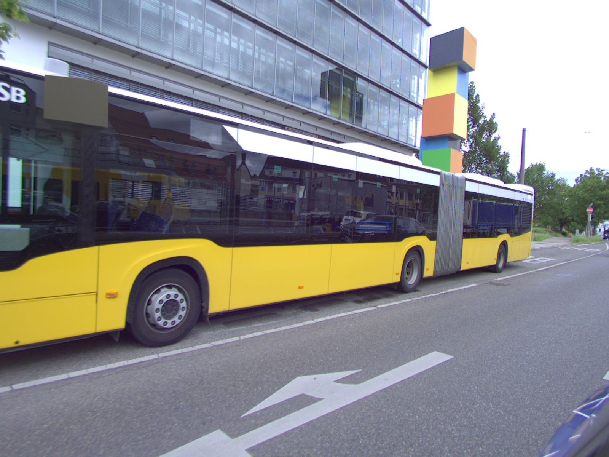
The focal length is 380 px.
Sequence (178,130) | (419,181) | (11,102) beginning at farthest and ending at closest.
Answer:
(419,181) → (178,130) → (11,102)

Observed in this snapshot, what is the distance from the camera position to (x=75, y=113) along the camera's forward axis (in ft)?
11.9

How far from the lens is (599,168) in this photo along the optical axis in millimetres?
52060

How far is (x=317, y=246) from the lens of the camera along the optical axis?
6282 mm

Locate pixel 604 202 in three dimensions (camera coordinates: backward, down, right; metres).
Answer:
(-51.01, -3.24, 38.49)

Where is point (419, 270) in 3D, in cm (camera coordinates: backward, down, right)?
(-898, 93, 267)

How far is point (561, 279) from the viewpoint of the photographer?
1141 centimetres

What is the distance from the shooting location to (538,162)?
75.2m

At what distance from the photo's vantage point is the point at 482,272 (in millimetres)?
12310

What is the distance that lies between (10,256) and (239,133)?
9.54ft

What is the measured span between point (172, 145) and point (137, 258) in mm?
1314

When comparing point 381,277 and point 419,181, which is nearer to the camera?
point 381,277

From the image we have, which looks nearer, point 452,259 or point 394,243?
point 394,243

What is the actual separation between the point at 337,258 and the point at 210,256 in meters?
2.57

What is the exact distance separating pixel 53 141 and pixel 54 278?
4.24 ft

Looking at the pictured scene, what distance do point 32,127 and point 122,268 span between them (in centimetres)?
158

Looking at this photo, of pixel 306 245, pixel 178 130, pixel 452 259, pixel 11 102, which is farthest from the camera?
pixel 452 259

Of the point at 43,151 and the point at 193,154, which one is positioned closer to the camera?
the point at 43,151

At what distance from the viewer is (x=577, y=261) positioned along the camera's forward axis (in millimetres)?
17902

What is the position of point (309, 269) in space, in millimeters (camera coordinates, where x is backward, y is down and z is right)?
(-6214, 646, 73)

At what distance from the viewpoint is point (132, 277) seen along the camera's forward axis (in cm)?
411

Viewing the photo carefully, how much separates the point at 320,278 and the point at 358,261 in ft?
3.58

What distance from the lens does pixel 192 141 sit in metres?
4.54
